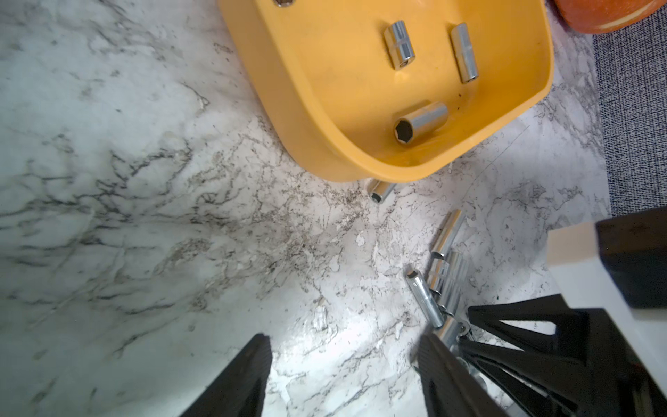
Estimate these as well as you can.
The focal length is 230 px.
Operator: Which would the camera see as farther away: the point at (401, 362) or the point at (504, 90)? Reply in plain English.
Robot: It's the point at (504, 90).
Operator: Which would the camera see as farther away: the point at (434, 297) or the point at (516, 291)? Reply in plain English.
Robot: It's the point at (516, 291).
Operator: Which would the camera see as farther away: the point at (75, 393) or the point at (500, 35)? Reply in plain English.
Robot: It's the point at (500, 35).
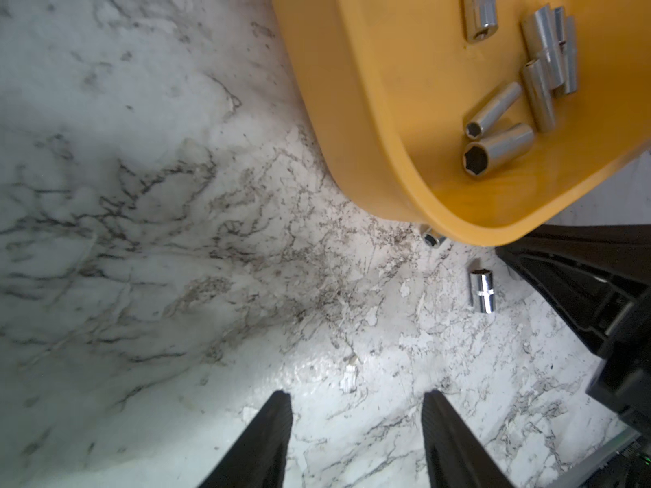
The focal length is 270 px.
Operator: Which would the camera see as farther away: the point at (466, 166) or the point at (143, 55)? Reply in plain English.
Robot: It's the point at (466, 166).
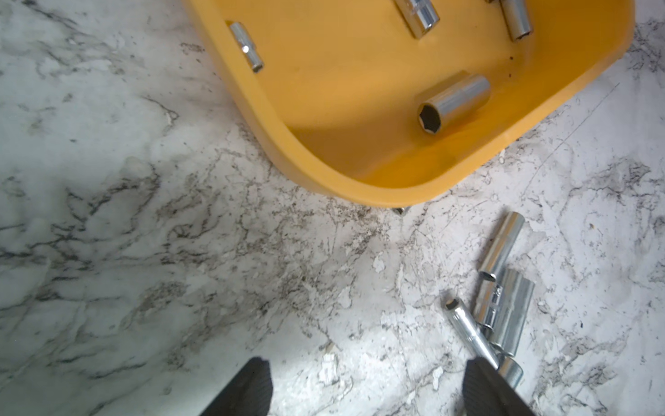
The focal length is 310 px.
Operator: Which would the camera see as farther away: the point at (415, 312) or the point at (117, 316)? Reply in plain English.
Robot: It's the point at (415, 312).
